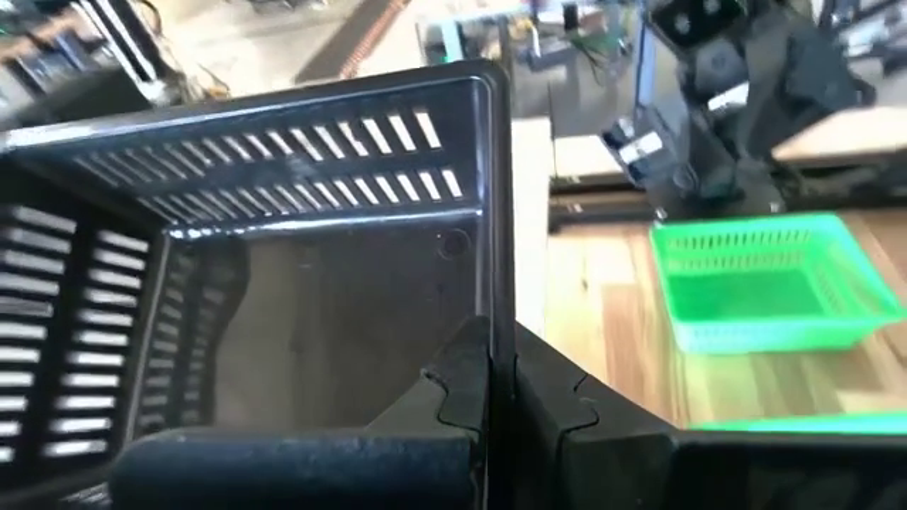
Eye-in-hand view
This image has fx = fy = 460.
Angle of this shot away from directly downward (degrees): 46
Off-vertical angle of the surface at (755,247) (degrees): 9
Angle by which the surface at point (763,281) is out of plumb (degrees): 86
